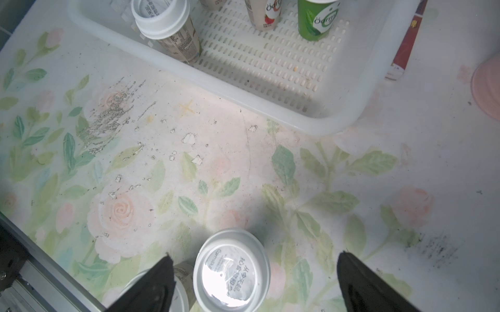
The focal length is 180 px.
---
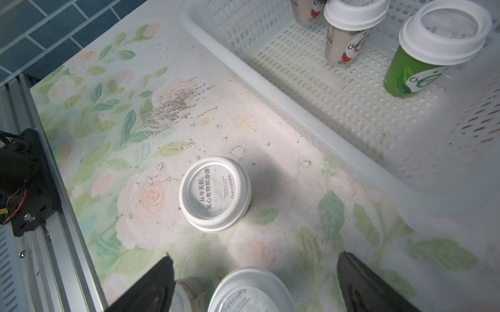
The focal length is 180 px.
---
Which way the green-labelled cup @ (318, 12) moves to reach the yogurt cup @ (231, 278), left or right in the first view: left.
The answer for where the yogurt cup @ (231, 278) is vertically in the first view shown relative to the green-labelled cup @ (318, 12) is down.
